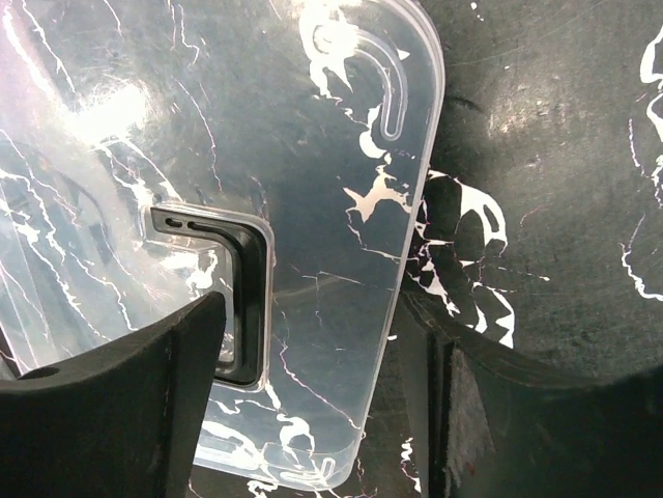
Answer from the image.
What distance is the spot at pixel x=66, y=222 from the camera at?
0.172 m

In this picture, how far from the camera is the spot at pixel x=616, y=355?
0.159 m

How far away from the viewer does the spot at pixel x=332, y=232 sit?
0.153 m

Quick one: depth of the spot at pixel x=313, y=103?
0.130 m

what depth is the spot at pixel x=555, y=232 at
0.138 m

